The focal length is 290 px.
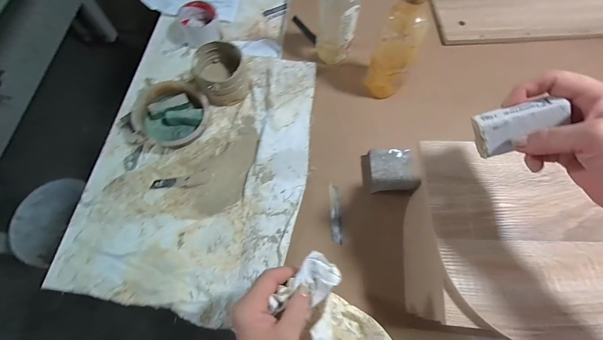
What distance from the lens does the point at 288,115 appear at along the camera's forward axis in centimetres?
53.6

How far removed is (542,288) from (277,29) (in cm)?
63.4

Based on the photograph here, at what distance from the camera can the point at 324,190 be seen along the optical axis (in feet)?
1.595

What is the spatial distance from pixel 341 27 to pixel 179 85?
308mm

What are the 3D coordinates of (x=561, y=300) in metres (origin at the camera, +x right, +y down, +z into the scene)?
(0.268, 0.134, 0.301)

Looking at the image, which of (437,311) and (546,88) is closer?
(546,88)

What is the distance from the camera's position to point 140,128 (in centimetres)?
50.7

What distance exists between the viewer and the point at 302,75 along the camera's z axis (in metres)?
0.573

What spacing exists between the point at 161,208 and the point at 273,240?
197 mm

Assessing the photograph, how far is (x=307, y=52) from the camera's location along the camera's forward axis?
596 mm

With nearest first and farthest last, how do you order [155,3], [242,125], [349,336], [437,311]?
[349,336] → [437,311] → [242,125] → [155,3]

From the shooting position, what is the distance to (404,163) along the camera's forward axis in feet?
1.579

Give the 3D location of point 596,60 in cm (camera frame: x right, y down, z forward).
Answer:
(60.5, -22.3, 60.0)

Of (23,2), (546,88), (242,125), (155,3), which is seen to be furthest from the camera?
(23,2)

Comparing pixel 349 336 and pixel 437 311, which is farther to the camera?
pixel 437 311

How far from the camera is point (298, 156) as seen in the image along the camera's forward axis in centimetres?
50.9

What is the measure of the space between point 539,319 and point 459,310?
73 mm

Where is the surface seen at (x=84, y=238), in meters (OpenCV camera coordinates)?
(-0.340, 0.106, 0.458)

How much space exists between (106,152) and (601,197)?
2.162ft

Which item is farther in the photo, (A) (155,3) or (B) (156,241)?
(A) (155,3)

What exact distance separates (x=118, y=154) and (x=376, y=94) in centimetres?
48.6

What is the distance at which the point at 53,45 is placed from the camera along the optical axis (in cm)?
127.7

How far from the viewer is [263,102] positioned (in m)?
0.565
